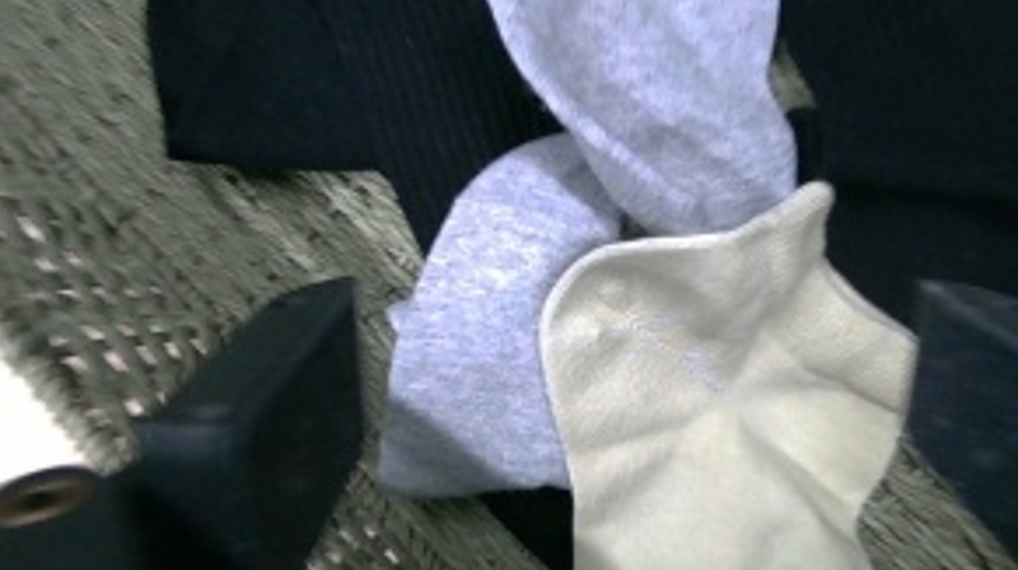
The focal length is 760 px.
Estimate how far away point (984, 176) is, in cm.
16.8
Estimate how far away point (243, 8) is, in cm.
19.4
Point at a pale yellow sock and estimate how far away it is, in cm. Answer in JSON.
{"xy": [725, 368], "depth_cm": 17.2}
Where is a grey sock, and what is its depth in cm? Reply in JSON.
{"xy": [470, 442], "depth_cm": 17.5}
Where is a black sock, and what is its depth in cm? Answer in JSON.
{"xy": [1005, 148], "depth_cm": 16.9}
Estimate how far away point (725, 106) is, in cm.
17.0
